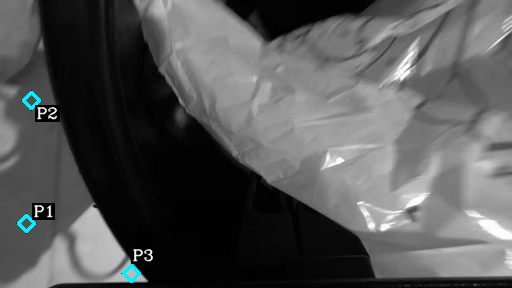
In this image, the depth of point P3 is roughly 338 millimeters.
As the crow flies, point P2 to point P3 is 232 millimeters.
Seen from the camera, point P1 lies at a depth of 280 millimeters.
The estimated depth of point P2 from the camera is 270 millimeters.
